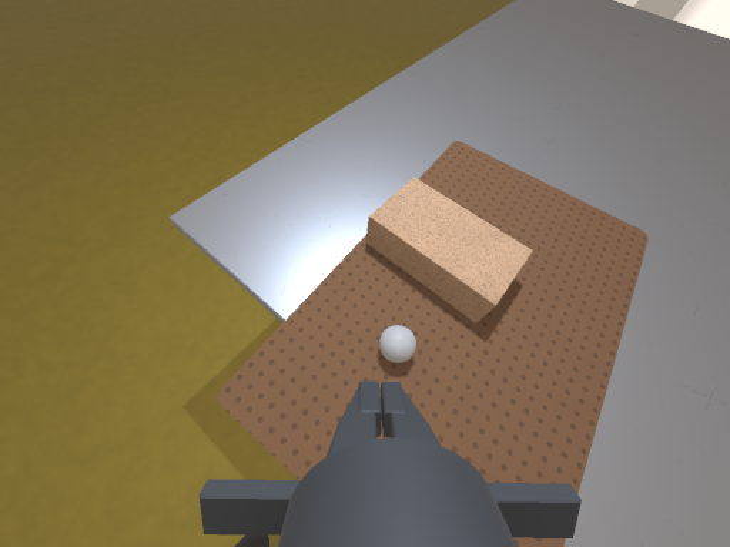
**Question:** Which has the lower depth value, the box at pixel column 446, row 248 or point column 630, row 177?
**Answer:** The box at pixel column 446, row 248

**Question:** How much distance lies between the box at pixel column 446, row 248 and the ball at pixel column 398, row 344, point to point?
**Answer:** 5.3 inches

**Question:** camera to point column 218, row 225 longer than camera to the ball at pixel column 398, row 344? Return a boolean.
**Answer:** True

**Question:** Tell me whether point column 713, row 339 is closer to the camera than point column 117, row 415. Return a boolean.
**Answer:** True

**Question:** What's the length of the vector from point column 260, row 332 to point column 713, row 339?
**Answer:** 49.2 inches

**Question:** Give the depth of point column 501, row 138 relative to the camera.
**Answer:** 22.9 inches

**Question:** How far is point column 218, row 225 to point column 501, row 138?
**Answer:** 21.4 inches

